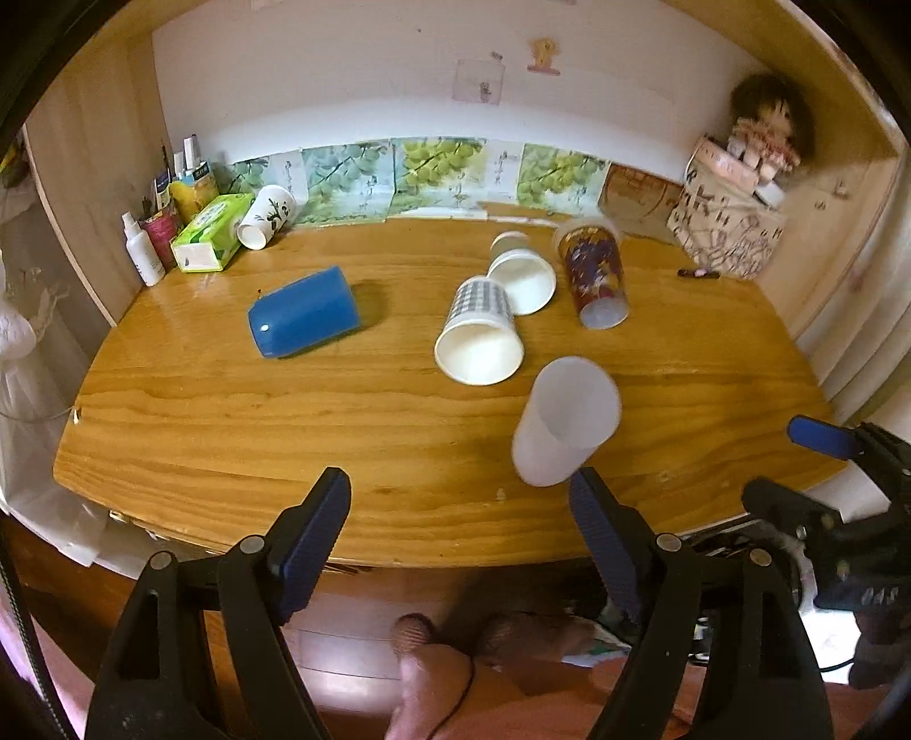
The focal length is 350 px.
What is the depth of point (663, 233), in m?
0.525
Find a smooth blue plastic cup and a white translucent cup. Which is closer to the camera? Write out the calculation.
Smooth blue plastic cup: at (314, 309), depth: about 29.3 cm
White translucent cup: at (570, 414), depth: about 20.1 cm
Compare the depths: 20.1 < 29.3
Closer to the camera: white translucent cup
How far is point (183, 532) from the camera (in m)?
0.214
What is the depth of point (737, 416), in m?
0.310
